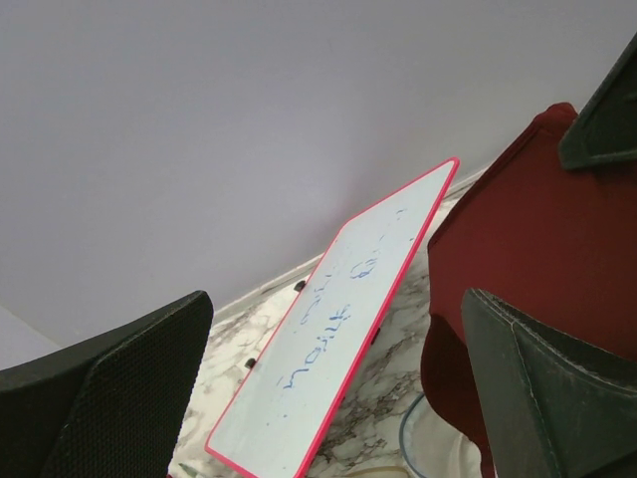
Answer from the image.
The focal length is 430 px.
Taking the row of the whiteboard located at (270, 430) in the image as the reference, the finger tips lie above it.
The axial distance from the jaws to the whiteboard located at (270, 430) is 2.1 inches.
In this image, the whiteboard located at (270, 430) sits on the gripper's left.
